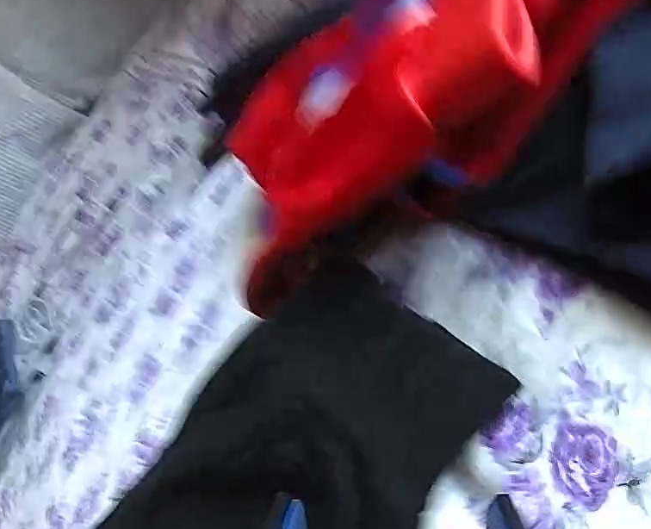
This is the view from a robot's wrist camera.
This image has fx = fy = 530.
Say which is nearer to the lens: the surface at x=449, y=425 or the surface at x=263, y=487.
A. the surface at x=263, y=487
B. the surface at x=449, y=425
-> B.
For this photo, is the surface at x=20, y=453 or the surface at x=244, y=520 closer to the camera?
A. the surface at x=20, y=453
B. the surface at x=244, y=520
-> B.
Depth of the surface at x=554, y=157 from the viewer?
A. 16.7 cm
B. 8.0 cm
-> A.
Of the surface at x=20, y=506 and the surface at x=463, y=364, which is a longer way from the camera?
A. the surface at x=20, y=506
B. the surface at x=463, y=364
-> A.
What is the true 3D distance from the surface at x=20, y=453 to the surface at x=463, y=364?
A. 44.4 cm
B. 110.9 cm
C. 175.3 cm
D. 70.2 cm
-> D.
